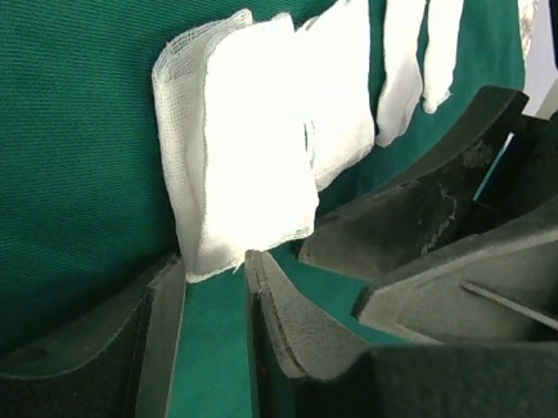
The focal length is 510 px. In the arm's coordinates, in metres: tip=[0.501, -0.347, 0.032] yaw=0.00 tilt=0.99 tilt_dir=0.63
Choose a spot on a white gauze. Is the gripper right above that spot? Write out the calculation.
White gauze: pixel (401, 93)
Spot straight below the gripper: (211, 262)
Offset right in the picture: about 0.145 m
Offset up in the picture: about 0.032 m
Picture right, in the arm's axes = (cos(yaw), sin(yaw)) = (cos(0.00), sin(0.00)) = (1.000, 0.000)
Picture up, in the arm's axes = (-sin(yaw), cos(yaw)) = (0.000, 1.000)
Move = offset right * picture right + offset up * picture up = 0.145 * (1.000, 0.000) + 0.032 * (0.000, 1.000) = (0.145, 0.032) m
New position = tip + move = (0.501, -0.347) + (0.145, 0.032) = (0.646, -0.315) m
Distance to move = sqrt(0.145^2 + 0.032^2) = 0.148 m
Lined up (within 0.02 m)? 0.148 >= 0.02, so no
